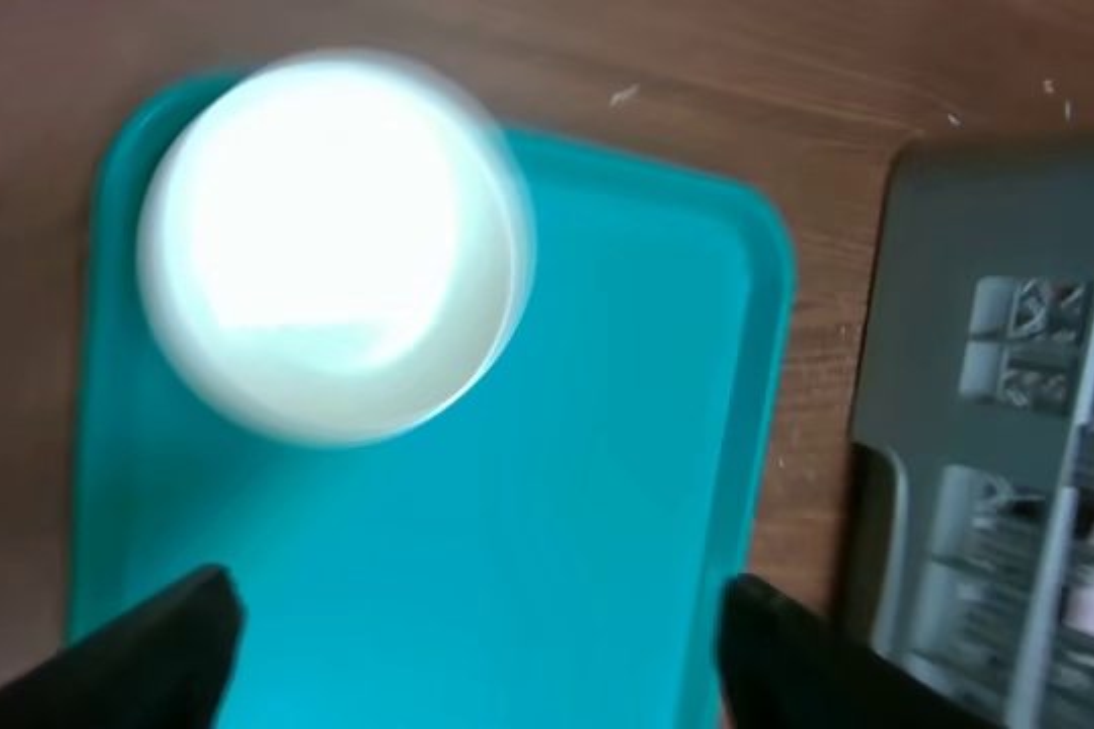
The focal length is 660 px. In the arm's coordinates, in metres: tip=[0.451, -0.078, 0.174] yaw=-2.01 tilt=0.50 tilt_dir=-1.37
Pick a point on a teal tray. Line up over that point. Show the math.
Teal tray: pixel (481, 563)
Spot straight below the gripper: (317, 408)
Error right in the image ~ 0.078 m
Error up in the image ~ -0.089 m
Image right, in the arm's axes = (cos(yaw), sin(yaw)) = (cos(-2.01), sin(-2.01)) = (-0.425, -0.905)
Image up, in the arm's axes = (-sin(yaw), cos(yaw)) = (0.905, -0.425)
Move = error right * image right + error up * image up = 0.078 * (-0.425, -0.905) + (-0.089) * (0.905, -0.425) = (-0.114, -0.033) m
Goal = tip + move = (0.451, -0.078) + (-0.114, -0.033) = (0.337, -0.111) m
Length of the move = sqrt((-0.114)**2 + (-0.033)**2) = 0.119 m
Already lined up (within 0.02 m)? 0.119 >= 0.02, so no
